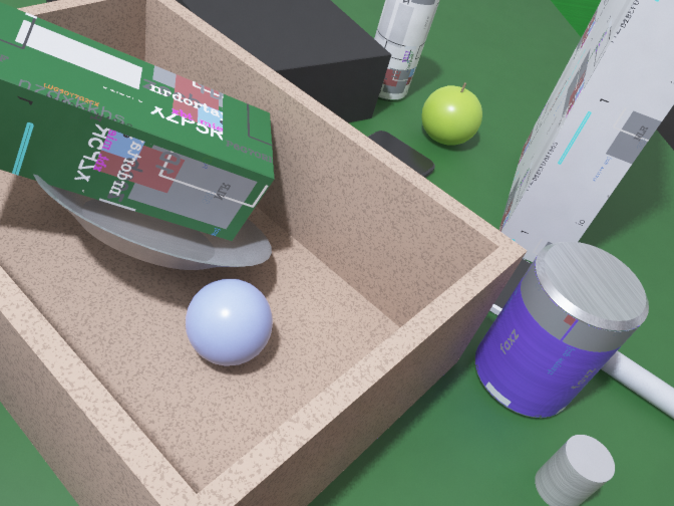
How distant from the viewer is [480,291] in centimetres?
36.6

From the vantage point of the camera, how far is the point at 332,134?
44.9 centimetres

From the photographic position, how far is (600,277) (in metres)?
0.413

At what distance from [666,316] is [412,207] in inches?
11.43

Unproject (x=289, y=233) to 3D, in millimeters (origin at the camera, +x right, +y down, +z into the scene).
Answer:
(-40, -16, 531)

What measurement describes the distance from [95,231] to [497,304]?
312 millimetres

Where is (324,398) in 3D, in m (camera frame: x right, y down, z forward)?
(-0.006, 0.066, 0.292)

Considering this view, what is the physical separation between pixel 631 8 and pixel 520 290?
0.653ft

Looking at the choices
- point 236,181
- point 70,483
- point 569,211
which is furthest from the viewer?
point 569,211

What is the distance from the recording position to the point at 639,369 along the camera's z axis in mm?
494

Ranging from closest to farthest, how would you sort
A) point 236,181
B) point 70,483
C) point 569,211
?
1. point 70,483
2. point 236,181
3. point 569,211

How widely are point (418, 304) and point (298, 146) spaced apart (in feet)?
0.480

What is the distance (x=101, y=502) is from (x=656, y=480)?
364 mm

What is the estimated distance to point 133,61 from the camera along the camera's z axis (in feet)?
1.392

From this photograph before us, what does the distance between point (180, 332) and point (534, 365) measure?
23.8cm

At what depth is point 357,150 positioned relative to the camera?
0.439 meters

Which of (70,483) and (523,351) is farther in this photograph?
(523,351)

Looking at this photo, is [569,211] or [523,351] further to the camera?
[569,211]

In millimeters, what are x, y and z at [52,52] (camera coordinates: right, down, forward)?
(-174, -123, 386)

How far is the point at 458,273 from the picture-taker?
0.426m

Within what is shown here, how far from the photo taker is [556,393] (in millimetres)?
436

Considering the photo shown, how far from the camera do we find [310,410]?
0.286 meters
